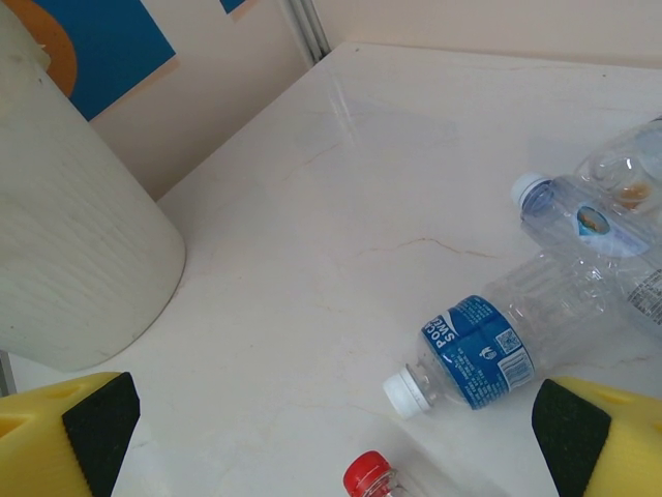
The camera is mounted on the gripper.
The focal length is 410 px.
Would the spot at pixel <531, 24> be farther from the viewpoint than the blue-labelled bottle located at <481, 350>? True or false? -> true
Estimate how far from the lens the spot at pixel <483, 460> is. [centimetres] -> 26.1
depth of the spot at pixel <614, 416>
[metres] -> 0.069
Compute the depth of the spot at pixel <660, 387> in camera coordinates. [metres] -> 0.251
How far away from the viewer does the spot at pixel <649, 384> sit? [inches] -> 10.0
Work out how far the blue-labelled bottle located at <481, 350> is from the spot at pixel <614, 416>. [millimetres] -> 184
